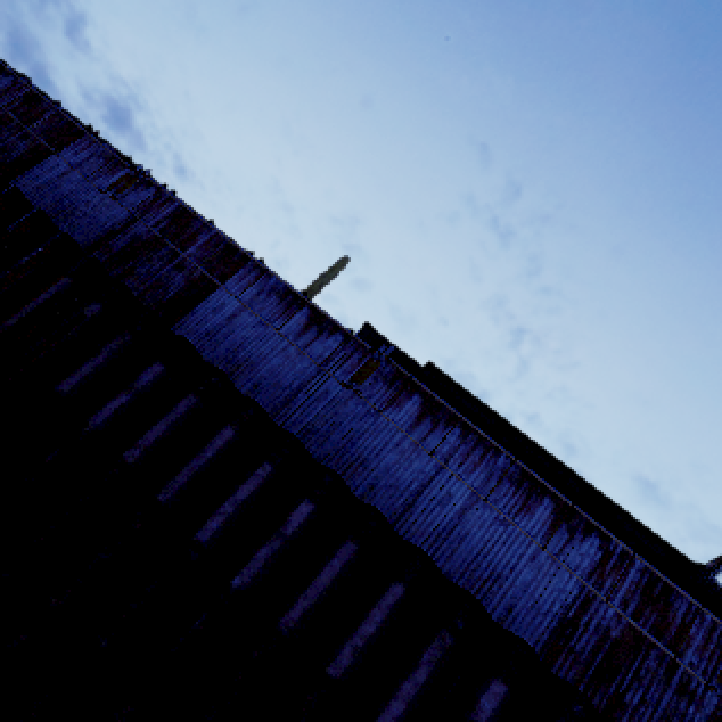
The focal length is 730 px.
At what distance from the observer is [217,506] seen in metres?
6.70

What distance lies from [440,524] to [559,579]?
142 cm

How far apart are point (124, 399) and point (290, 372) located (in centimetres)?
328

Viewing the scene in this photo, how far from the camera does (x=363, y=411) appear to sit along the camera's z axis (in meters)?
9.86

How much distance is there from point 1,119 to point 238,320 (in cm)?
595

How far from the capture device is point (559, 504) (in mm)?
9526

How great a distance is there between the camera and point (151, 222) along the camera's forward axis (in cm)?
1100

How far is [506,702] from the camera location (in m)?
6.26

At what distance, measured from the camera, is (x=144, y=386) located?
713cm

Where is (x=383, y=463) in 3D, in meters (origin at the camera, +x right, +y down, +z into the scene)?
(0.23, 1.22, 9.57)

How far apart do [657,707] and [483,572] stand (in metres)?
2.08

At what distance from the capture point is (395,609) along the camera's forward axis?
6.45 meters

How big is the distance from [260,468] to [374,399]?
3.30 metres

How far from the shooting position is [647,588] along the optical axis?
917cm

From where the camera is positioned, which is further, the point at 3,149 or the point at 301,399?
the point at 3,149

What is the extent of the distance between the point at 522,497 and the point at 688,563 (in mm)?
6568

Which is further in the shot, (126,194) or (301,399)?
(126,194)

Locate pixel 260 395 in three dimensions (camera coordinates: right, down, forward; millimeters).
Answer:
(-1377, 405, 9848)

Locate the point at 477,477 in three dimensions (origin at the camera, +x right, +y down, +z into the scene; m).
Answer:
(1.39, 1.36, 9.60)

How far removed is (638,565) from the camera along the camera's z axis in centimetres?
929
